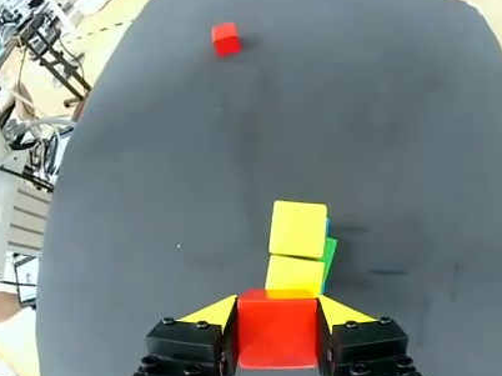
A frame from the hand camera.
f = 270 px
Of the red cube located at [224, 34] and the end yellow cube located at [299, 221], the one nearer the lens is the end yellow cube.
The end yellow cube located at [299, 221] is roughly 3 cm across.
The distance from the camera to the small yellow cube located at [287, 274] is 14 cm.
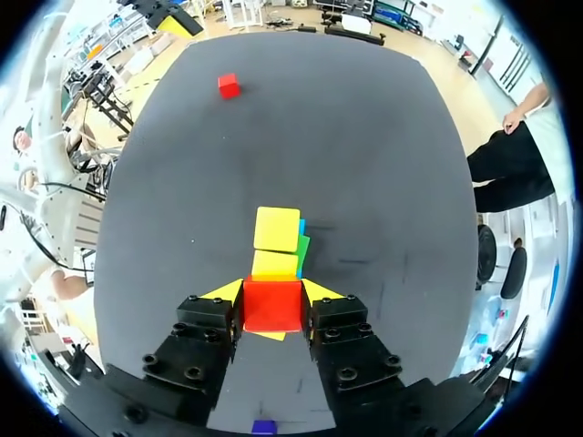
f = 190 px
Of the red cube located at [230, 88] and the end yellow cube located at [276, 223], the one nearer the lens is the end yellow cube.
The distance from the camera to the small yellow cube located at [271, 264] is 13 cm.
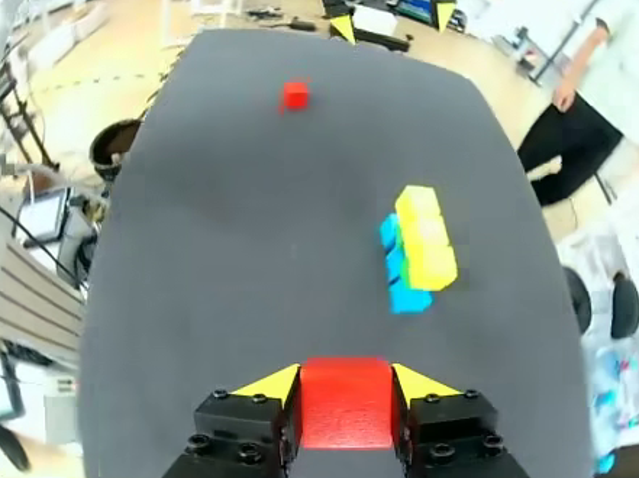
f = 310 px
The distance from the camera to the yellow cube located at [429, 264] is 25 cm.
